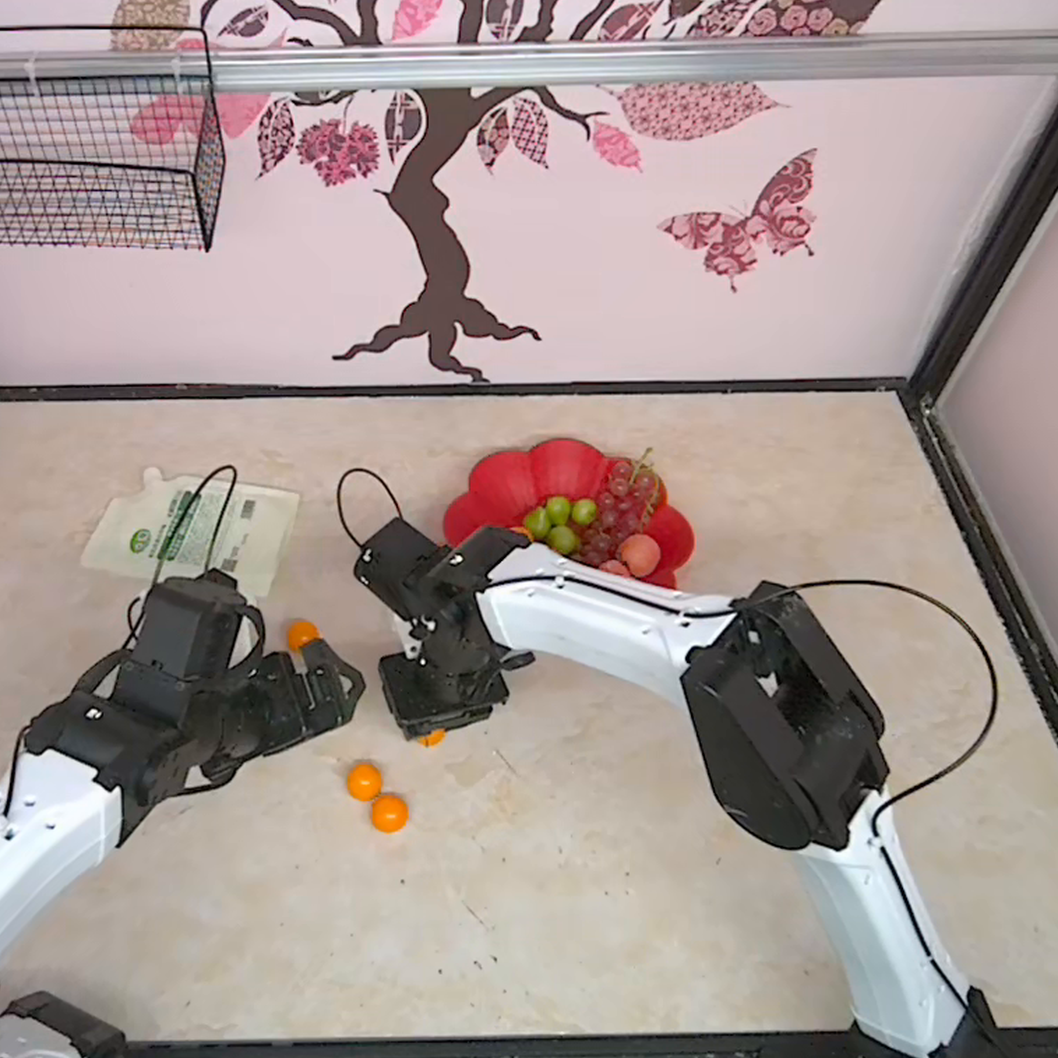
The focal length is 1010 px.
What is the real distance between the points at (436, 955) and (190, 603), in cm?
39.8
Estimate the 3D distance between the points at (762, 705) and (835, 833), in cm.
9.0
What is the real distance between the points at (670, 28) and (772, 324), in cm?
41.1
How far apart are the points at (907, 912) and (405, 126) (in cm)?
80.0
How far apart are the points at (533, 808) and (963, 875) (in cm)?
37.3
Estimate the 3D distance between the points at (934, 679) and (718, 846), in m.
0.288
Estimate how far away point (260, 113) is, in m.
1.001
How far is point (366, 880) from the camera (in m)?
0.876
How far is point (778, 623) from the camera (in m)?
0.573
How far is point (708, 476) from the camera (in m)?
1.146
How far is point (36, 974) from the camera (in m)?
0.822
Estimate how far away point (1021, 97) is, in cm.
101.4
